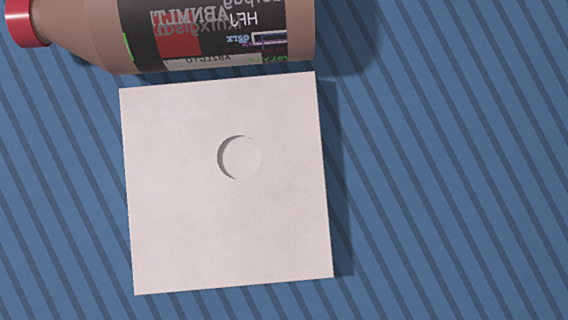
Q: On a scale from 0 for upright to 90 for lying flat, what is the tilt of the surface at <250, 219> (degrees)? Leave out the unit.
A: 90
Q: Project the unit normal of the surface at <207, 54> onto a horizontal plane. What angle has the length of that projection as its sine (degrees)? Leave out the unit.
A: 67
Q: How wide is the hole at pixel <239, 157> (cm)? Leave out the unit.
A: 3
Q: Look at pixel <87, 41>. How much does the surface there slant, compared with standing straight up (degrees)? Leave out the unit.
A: 38
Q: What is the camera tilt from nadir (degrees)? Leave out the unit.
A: 2
